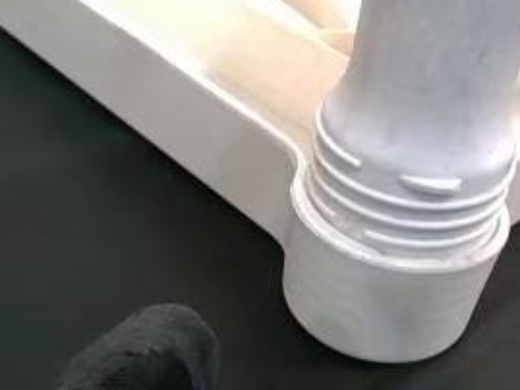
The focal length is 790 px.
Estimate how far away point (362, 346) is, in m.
0.193
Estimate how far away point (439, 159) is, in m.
0.164
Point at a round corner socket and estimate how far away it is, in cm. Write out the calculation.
Position in the image: (372, 304)
Opposite edges: (284, 259), (483, 292)
Size in pixels = √((483 - 284)² + (292 - 259)²) = 202 px
True size ≈ 4.9 cm
Distance from the camera = focal length × true size / size in pixels = 790 × 4.9 / 202 = 19.2 cm
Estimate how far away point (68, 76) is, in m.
0.268
